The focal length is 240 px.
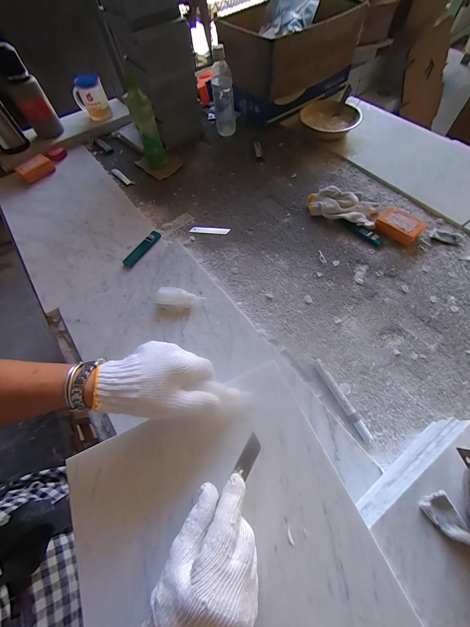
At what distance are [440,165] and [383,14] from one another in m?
1.179

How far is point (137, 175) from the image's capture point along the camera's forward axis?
75.2cm

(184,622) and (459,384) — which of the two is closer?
(184,622)

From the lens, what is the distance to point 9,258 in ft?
5.421

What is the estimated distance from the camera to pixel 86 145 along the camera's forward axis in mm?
798

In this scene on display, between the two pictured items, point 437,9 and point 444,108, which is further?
point 444,108

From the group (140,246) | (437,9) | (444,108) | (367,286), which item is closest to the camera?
(367,286)

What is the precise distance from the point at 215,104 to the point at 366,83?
120.0cm

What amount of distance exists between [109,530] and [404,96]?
217.9 cm

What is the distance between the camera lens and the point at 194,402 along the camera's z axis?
10.95 inches

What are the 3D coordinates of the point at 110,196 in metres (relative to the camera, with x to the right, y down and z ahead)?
(-0.360, -0.341, 0.689)

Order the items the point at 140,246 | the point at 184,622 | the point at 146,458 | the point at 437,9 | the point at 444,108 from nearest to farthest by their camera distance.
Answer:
the point at 184,622
the point at 146,458
the point at 140,246
the point at 437,9
the point at 444,108

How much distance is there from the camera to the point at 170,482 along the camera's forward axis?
288mm

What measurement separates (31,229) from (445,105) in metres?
2.581

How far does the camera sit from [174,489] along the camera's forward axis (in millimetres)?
284

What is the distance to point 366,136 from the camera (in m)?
0.698

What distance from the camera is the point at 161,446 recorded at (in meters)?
0.306

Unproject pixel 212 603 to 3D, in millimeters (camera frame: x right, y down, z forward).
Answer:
(-17, 225, 184)

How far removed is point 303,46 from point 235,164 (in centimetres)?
31.7

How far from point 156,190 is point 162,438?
2.131ft

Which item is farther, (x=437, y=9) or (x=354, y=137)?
(x=437, y=9)

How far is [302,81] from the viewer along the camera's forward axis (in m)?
0.689

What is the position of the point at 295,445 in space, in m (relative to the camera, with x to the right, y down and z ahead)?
(0.076, 0.167, 0.300)
